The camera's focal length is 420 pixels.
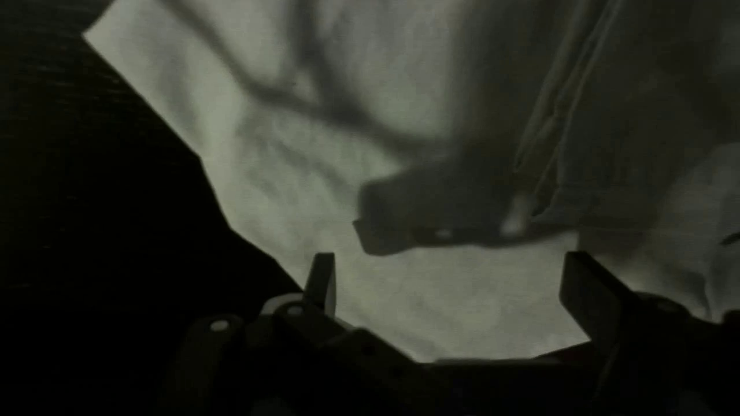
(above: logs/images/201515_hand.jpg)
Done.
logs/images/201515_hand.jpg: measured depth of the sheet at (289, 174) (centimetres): 16.3
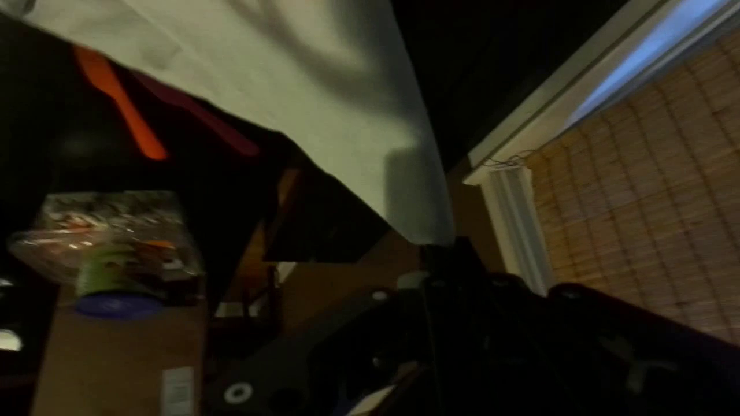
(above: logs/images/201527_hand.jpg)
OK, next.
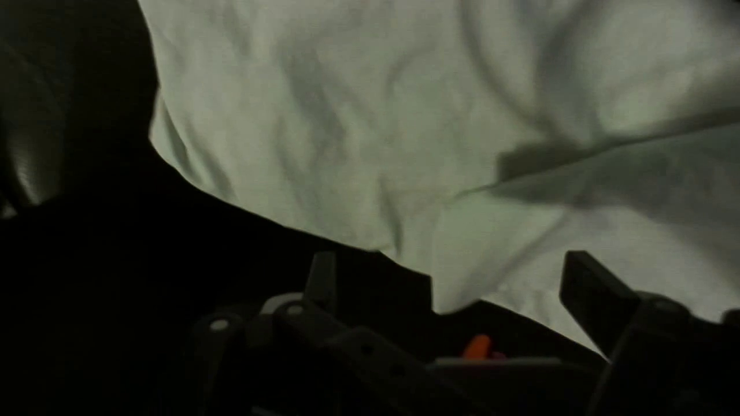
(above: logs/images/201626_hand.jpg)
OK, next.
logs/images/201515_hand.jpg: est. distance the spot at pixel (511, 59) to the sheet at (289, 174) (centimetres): 8.7
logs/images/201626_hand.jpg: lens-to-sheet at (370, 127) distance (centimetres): 26.3
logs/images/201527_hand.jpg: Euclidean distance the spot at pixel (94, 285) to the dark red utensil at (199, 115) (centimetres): 21.9
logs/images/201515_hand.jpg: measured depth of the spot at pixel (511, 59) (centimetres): 13.1
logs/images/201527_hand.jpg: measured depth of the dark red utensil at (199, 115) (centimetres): 40.5
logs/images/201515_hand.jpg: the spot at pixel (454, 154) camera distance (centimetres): 15.2
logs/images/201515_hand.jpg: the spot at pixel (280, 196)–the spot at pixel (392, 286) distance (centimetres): 6.7
